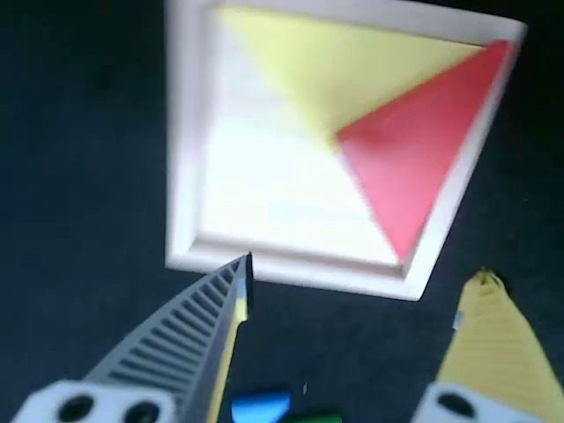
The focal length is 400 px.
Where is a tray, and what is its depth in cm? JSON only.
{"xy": [181, 176], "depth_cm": 17.2}
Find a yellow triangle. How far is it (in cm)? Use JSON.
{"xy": [352, 70], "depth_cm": 15.0}
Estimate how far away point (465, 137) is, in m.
0.163
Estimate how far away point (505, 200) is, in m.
0.177
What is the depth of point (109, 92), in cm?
15.8
